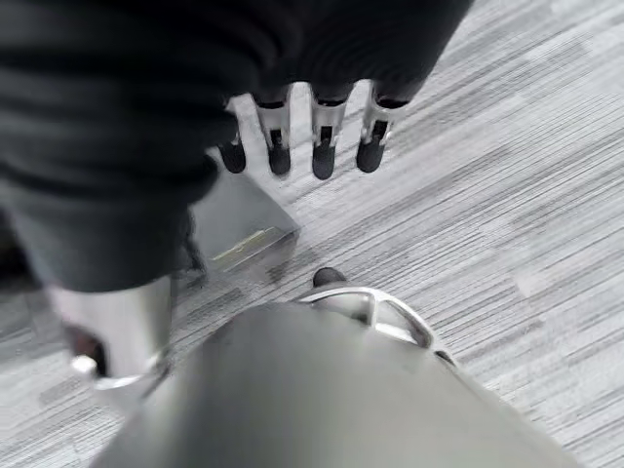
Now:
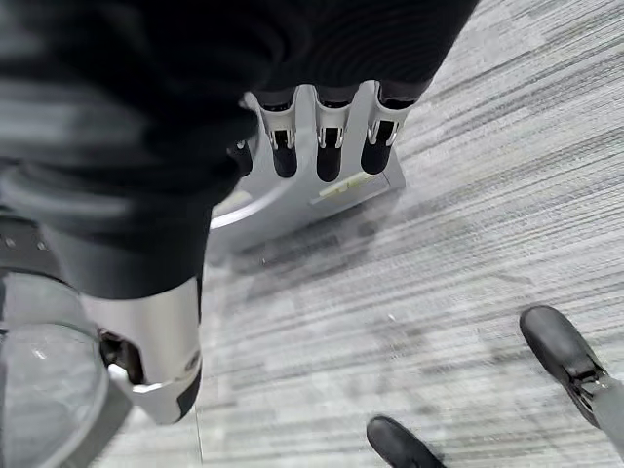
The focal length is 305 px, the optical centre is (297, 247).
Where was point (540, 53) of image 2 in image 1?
hidden
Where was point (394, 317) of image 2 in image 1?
hidden
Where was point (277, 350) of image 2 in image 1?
hidden
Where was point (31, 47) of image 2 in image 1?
on the gripper
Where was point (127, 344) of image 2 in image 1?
on the gripper
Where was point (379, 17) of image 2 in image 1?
on the gripper
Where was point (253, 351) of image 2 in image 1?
hidden
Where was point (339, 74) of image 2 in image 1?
on the gripper
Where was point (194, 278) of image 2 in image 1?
on the gripper
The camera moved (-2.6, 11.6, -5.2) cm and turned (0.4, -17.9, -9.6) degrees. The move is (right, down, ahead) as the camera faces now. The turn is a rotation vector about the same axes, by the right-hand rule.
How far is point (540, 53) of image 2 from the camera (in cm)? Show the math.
In image 1: hidden, so can't triangulate
Estimated depth: about 58.5 cm
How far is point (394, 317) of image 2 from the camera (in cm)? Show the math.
In image 1: hidden, so can't triangulate
Estimated depth: about 64.4 cm
